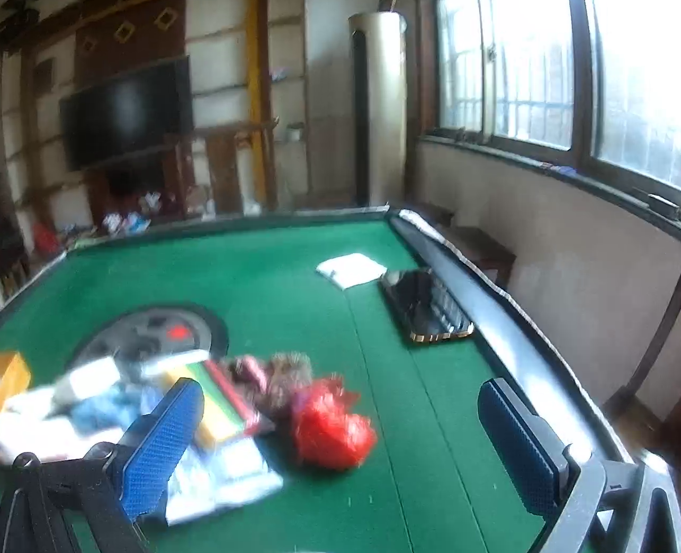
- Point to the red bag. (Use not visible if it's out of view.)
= (331, 429)
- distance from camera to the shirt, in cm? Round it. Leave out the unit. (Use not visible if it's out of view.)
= not visible
